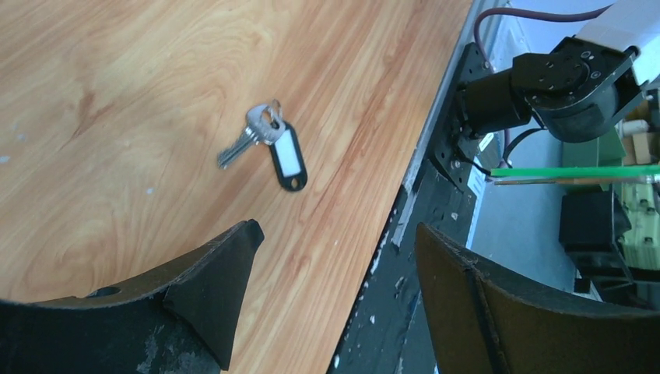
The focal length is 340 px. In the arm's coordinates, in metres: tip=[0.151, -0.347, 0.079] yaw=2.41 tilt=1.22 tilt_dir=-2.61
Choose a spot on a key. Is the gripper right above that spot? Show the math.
Key: at (248, 138)
Where the gripper would land: (255, 238)
Error right in the image ≈ -0.012 m
Error up in the image ≈ 0.061 m
Image right, in the arm's axes = (cos(yaw), sin(yaw)) = (cos(2.41), sin(2.41)) = (-0.744, 0.668)
Image up, in the arm's axes = (-sin(yaw), cos(yaw)) = (-0.668, -0.744)
Move = error right × image right + error up × image up = -0.012 × (-0.744, 0.668) + 0.061 × (-0.668, -0.744) = (-0.032, -0.053) m
New position = tip + move = (0.151, -0.347) + (-0.032, -0.053) = (0.119, -0.400) m
Distance to move = √((-0.032)² + (-0.053)²) = 0.062 m
Lined up (within 0.02 m)? 0.062 ≥ 0.02, so no
